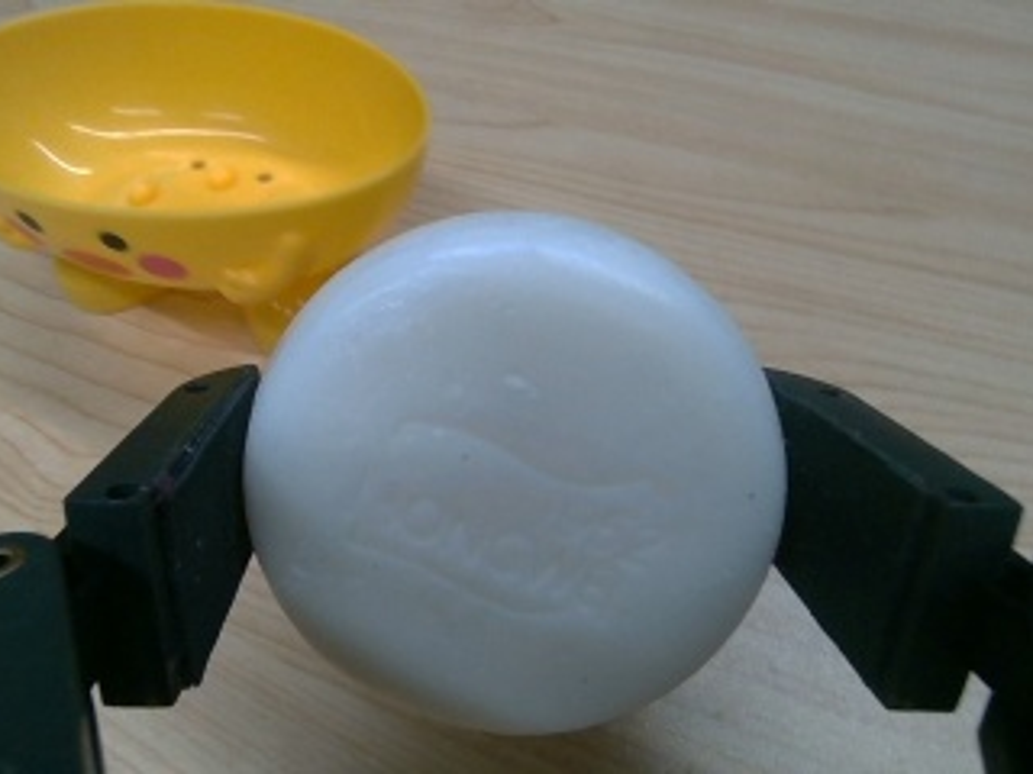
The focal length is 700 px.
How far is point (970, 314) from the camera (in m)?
0.178
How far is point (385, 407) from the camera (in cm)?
7.7
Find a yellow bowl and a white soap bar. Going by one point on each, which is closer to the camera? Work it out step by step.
Yellow bowl: at (175, 143), depth ~ 19.0 cm
White soap bar: at (514, 446), depth ~ 7.6 cm
Depths: 7.6 < 19.0
Closer to the camera: white soap bar
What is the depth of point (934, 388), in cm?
16.6
